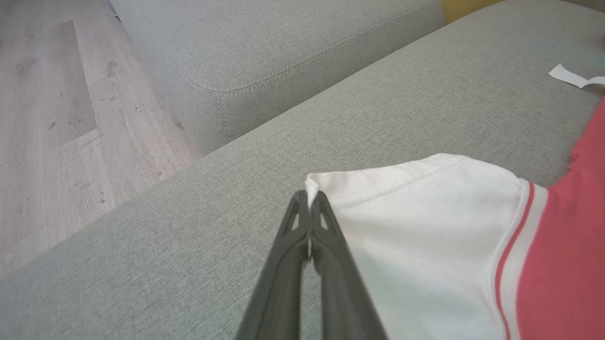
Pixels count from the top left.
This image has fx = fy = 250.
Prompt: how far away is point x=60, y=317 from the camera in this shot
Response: The camera is 15.1 cm from point x=60, y=317.

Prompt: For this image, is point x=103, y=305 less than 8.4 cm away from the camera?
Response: No

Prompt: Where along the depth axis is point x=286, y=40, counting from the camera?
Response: Looks like 38.1 cm.

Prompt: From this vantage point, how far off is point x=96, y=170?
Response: I'd say 72.7 cm.

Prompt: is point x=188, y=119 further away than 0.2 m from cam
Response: Yes

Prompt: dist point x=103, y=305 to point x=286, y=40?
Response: Looks like 38.2 cm.

